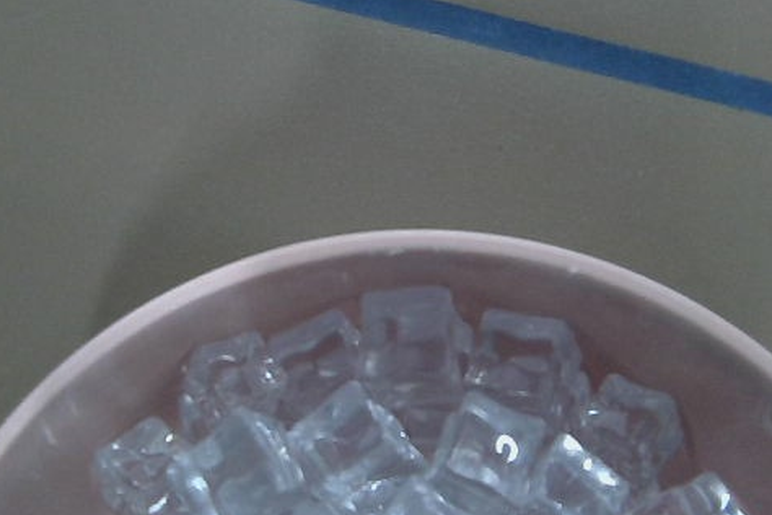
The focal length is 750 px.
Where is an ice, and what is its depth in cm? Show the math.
Position in the image: (629, 422)
Endpoints: (593, 397), (670, 457)
Apparent span = sqrt((670 - 593)**2 + (457 - 397)**2) = 98 px
Physical span ~ 2.4 cm
Depth = focal length * physical span / apparent span = 750 * 2.4 / 98 = 18.4 cm
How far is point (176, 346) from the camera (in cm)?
16.6
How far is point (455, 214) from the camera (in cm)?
23.4
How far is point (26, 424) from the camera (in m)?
0.138
